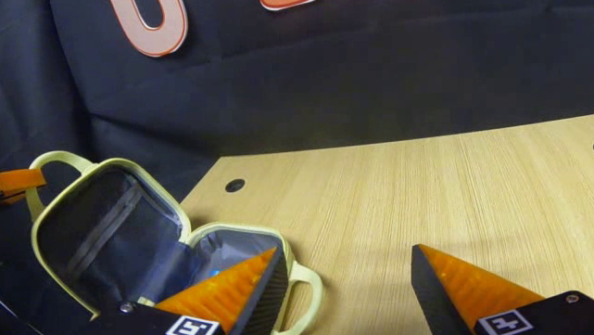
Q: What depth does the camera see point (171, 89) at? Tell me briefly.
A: About 676 millimetres.
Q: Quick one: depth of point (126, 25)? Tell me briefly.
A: 571 millimetres from the camera.
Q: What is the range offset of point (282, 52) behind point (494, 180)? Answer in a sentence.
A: Point (282, 52) is farther by 70 millimetres.
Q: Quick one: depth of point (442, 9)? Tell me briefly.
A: Roughly 370 millimetres.
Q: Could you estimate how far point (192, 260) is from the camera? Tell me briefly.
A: Roughly 477 millimetres from the viewpoint.
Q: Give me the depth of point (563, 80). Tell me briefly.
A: Looks like 382 millimetres.
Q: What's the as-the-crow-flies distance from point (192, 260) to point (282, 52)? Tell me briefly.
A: 461 millimetres
